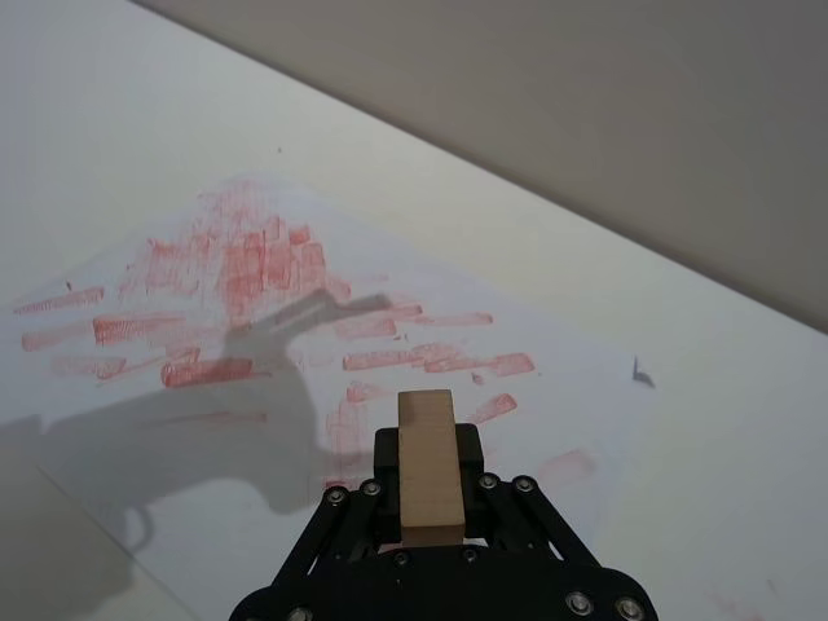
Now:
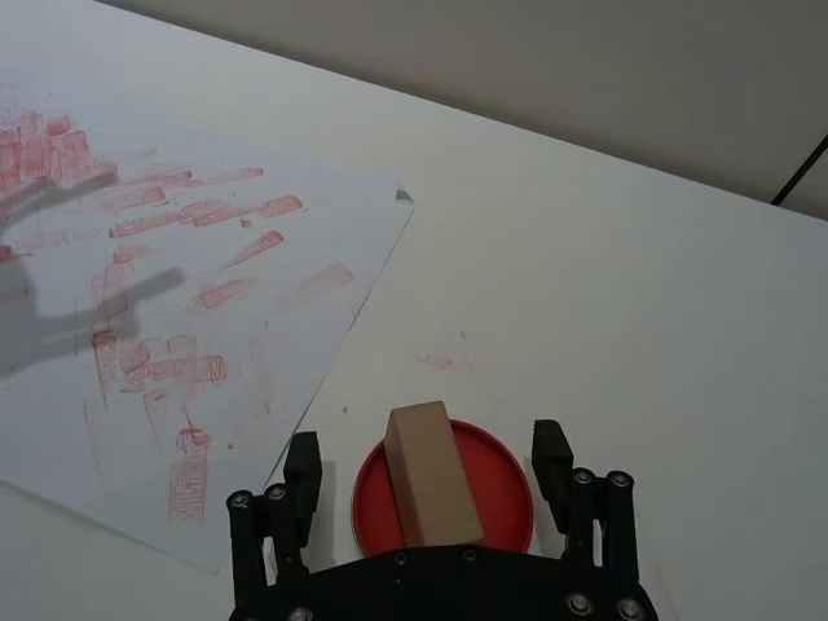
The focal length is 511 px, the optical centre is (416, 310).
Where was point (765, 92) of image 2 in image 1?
out of view
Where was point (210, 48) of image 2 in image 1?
[435, 171]
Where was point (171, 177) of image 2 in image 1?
[402, 310]
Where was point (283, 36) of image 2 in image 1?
[509, 172]
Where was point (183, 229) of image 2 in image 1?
[415, 373]
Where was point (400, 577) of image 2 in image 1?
on the gripper
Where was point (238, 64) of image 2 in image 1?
[463, 192]
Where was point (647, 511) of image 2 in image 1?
out of view
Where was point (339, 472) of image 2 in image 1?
out of view
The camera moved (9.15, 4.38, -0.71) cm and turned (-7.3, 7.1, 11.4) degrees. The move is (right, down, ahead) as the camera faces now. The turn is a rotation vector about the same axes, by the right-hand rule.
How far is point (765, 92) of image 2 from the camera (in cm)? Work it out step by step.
Match in image 1: out of view, so can't triangulate
Depth by eye ≈ 28.1 cm
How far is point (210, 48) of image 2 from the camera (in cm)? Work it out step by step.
Match in image 1: (435, 171)
Lens distortion: small
Without the rotation = (435, 171) rotated by (7.3, -7.1, -11.4) degrees = (335, 103)
Disparity in x = 335 − 210 = 125 px
Pixels from centre = 335 − 416 = -81 px
Depth = (focal length × move right − pixels from centre × move ahead) ÷ disparity = (511 × 9.15 − (-81) × (-0.71)) ÷ 125 = (4675.65 − 57.51) ÷ 125 = 4618.14 ÷ 125 = 36.9 cm
